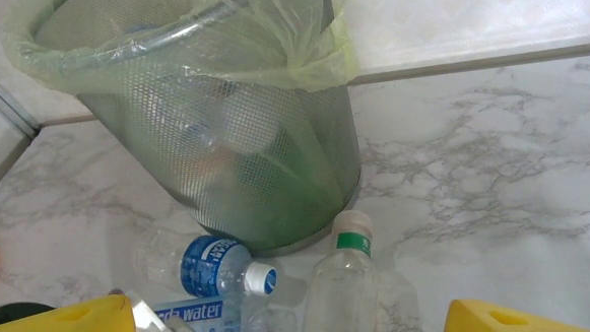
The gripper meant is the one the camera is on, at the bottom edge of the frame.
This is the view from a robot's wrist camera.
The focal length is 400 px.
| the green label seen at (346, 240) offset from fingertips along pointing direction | 25 centimeters |
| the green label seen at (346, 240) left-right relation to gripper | Right |
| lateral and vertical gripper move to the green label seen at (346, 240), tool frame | Right by 5 centimeters / down by 15 centimeters |
